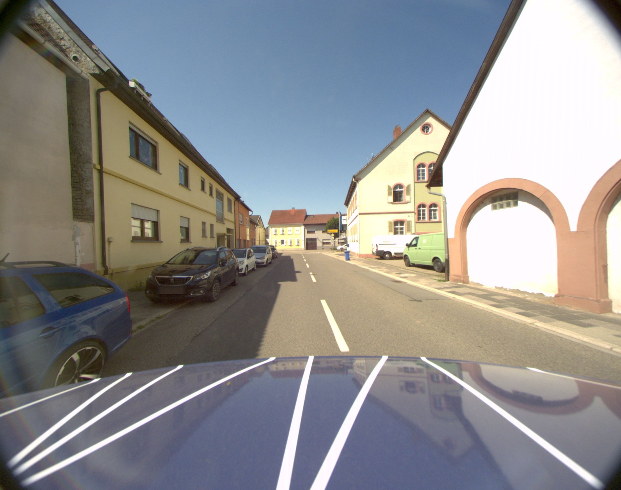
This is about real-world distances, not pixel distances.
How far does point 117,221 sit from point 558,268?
12399mm

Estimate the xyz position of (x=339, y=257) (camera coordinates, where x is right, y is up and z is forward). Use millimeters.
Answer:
(3275, -1146, 25513)

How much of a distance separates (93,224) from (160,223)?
11.0 feet

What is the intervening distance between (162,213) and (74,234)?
415 cm

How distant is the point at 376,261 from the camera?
18.7 meters

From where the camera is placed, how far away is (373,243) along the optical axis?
69.3ft

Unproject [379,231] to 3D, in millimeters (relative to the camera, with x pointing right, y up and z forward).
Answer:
(6842, 1558, 22127)

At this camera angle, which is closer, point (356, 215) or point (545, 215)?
point (545, 215)

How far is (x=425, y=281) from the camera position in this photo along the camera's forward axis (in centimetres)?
918

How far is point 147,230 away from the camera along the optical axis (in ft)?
29.8

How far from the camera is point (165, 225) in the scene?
1002 centimetres

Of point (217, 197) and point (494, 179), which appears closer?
point (494, 179)

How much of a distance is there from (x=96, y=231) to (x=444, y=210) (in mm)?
11498

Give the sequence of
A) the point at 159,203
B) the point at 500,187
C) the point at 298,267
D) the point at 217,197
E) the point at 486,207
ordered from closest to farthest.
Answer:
the point at 500,187
the point at 486,207
the point at 159,203
the point at 298,267
the point at 217,197

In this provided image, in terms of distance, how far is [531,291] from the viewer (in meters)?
5.63

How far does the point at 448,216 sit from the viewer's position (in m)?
8.16

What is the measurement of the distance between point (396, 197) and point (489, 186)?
20511 millimetres

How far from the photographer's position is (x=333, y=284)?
29.3ft

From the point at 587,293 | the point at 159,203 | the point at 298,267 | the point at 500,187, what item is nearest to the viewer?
the point at 587,293

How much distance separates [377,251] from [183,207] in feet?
49.2

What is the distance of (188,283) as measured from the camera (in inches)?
215

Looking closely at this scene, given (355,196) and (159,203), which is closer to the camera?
(159,203)

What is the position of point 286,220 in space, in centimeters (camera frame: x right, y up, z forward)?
(-705, 736, 5997)
